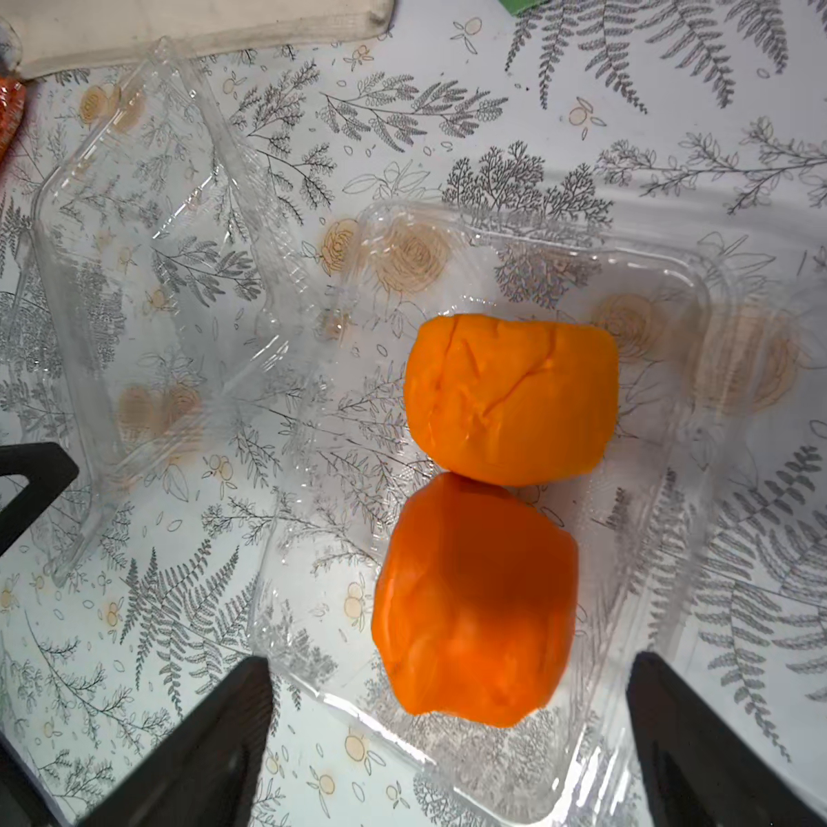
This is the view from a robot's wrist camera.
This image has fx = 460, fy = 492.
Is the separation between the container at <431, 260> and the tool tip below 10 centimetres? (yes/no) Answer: No.
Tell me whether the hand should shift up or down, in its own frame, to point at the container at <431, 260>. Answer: Up.
